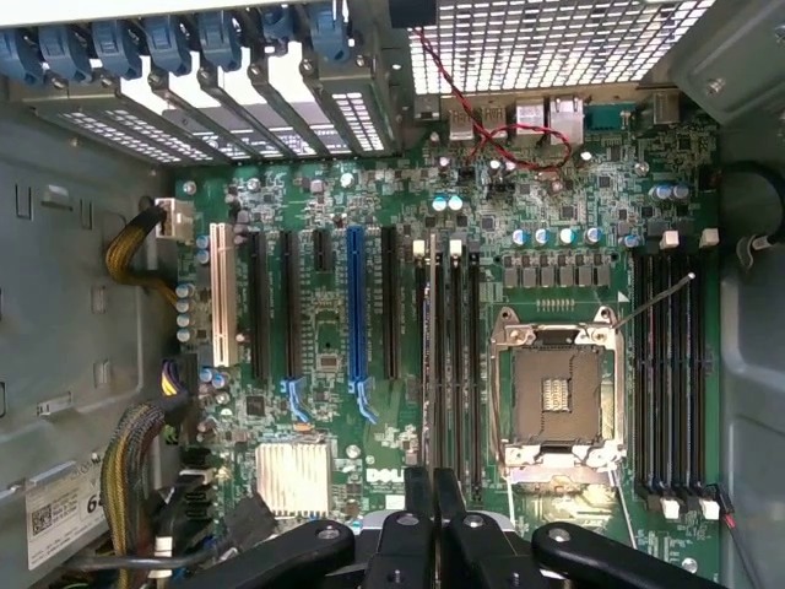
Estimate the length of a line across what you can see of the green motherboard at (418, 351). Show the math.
Actual span ≈ 30.9 cm
Edges: (198, 355), (718, 346)
Span in the image = √((718 − 198)² + (355 − 346)²) = 520 px
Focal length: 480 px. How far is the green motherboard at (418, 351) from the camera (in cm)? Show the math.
Distance from the camera = focal length × actual span / span in the image = 480 × 30.9 / 520 = 28.5 cm
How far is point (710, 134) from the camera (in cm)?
27.1
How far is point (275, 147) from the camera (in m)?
0.272
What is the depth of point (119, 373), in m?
0.262
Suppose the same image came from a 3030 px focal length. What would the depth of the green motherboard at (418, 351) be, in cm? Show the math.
Distance from the camera = focal length × actual span / span in the image = 3030 × 30.9 / 520 = 180.1 cm
